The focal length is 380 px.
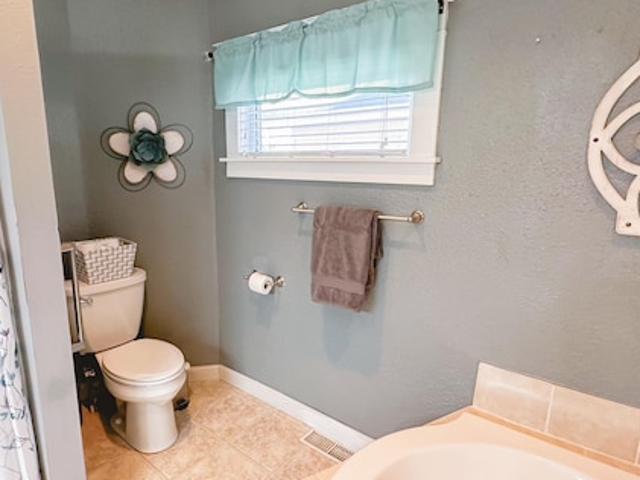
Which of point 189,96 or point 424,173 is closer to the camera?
point 424,173

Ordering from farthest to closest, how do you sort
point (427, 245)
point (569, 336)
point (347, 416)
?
point (347, 416)
point (427, 245)
point (569, 336)

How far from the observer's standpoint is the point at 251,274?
2.07 m

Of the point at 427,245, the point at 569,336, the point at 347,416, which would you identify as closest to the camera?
the point at 569,336

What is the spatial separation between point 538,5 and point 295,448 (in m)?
2.03

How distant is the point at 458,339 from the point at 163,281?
159 centimetres

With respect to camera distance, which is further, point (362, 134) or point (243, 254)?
point (243, 254)

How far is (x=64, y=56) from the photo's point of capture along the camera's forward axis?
1774 millimetres

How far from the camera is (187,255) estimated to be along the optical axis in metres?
2.21

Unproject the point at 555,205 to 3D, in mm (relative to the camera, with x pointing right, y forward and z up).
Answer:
(728, 1271, 105)

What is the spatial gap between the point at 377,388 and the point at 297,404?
0.56 m

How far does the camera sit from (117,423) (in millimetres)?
1933

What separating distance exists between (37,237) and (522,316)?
5.20 feet

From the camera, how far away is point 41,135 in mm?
1072

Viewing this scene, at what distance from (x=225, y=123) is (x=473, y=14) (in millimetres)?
1242

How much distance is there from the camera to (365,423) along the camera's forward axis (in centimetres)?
184

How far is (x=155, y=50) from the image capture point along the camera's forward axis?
6.41 ft

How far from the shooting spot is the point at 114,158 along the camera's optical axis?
76.5 inches

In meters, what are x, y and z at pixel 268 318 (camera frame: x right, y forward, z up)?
(-0.30, 2.11, -0.44)

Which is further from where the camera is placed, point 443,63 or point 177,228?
point 177,228

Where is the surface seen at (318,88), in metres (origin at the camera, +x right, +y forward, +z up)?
(-0.02, 1.64, 0.64)

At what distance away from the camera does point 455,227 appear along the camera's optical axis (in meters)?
1.46

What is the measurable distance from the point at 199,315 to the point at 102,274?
0.68m
